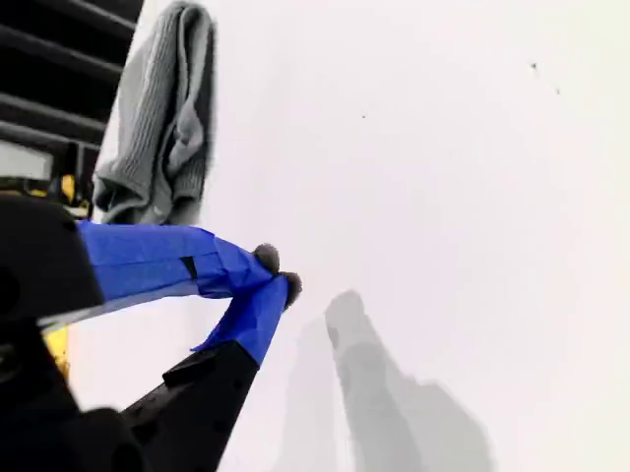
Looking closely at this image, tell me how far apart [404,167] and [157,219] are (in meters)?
0.18

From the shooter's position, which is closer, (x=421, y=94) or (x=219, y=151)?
(x=421, y=94)

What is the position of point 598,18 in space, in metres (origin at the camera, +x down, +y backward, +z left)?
(-0.051, -0.103, -0.065)

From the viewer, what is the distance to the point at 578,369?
0.10 meters

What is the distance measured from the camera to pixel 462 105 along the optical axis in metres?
0.13

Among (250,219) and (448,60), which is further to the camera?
(250,219)

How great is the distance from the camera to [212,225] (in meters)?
0.25

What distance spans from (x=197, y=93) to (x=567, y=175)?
0.753ft

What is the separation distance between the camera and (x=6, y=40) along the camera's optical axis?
1199 mm

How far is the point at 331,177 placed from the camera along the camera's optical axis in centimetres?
17.3

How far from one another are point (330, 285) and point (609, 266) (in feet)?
0.29

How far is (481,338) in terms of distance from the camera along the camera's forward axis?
11.4 cm

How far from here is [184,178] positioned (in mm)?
268

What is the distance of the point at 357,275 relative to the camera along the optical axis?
15.2cm

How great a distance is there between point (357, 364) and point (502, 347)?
0.165 feet

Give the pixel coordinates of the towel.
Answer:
(157, 117)

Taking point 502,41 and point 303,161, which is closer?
point 502,41

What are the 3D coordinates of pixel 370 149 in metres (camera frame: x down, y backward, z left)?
(-0.030, -0.158, -0.019)
